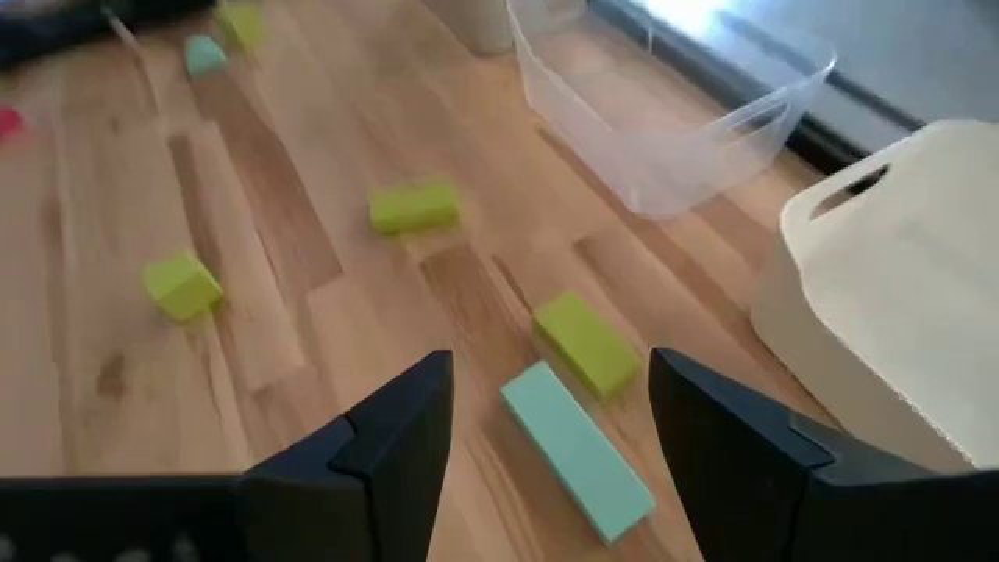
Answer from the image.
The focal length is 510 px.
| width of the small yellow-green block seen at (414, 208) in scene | 0.030 meters |
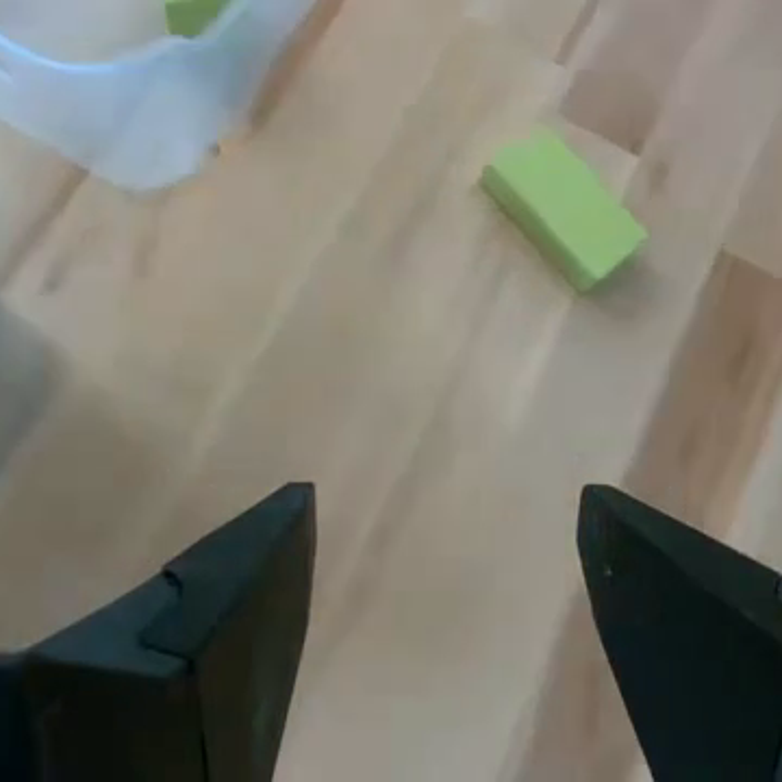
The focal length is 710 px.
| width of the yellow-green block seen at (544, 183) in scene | 0.033 meters |
